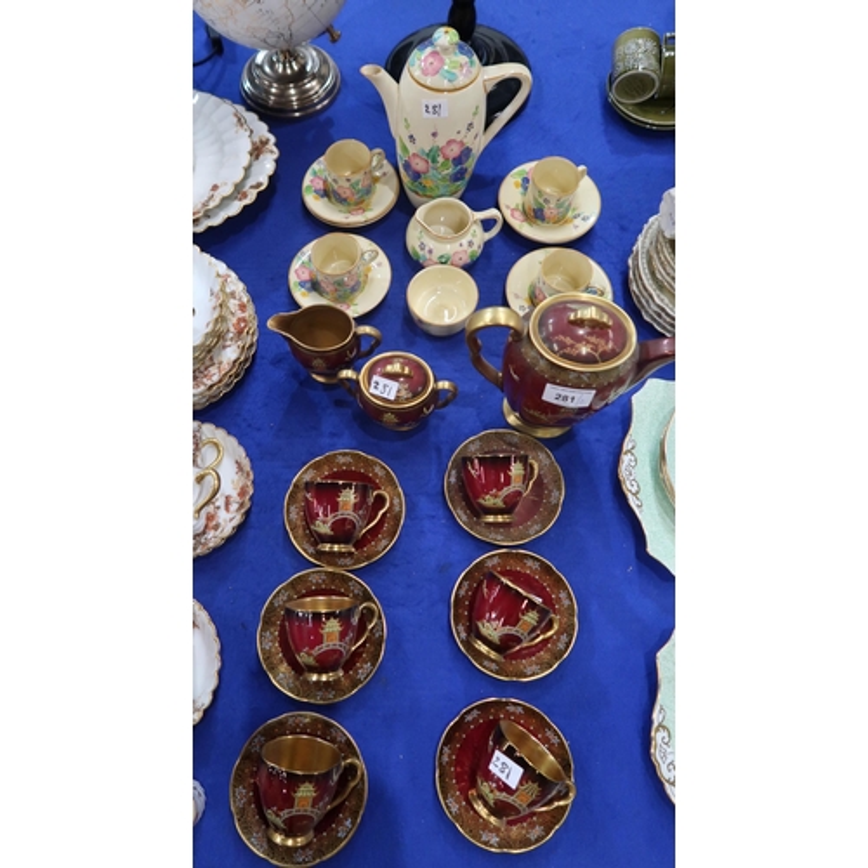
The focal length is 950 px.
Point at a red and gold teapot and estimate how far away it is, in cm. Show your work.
Position in the image: (565, 360)
Edge pixels: (476, 368), (674, 348)
Size in the image = sqrt((674 - 476)^2 + (368 - 348)^2) = 199 px
True size ≈ 18.0 cm
Distance = focal length * true size / size in the image = 950 * 18.0 / 199 = 85.9 cm
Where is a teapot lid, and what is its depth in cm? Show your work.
Position in the image: (582, 332)
Edge pixels: (532, 322), (634, 341)
Size in the image = sqrt((634 - 532)^2 + (341 - 322)^2) = 104 px
True size ≈ 9.3 cm
Distance = focal length * true size / size in the image = 950 * 9.3 / 104 = 85.0 cm
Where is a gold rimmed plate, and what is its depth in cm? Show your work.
Position in the image: (464, 775)
Edge pixels: (483, 700), (507, 851)
Size in the image = sqrt((507 - 483)^2 + (851 - 700)^2) = 153 px
True size ≈ 14.9 cm
Distance = focal length * true size / size in the image = 950 * 14.9 / 153 = 92.5 cm
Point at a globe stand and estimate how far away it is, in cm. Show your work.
Position in the image: (290, 80)
Edge pixels: (242, 89), (339, 72)
Size in the image = sqrt((339 - 242)^2 + (89 - 72)^2) = 98 px
True size ≈ 13.2 cm
Distance = focal length * true size / size in the image = 950 * 13.2 / 98 = 128.0 cm
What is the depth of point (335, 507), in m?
0.967
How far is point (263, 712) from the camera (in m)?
0.969
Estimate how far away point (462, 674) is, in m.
0.985
